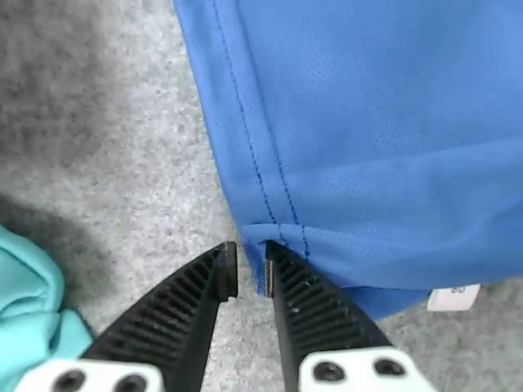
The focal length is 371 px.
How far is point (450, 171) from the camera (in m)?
0.12
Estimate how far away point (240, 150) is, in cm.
11.9
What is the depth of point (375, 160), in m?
0.12
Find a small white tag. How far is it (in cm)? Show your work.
Pixel: (454, 296)
Edge pixels: (427, 302), (477, 296)
Span in the image = √((477 − 427)² + (302 − 296)²) = 50 px
True span ≈ 1.7 cm
Distance = focal length × true span ÷ span in the image = 371 × 1.7 ÷ 50 = 12.6 cm
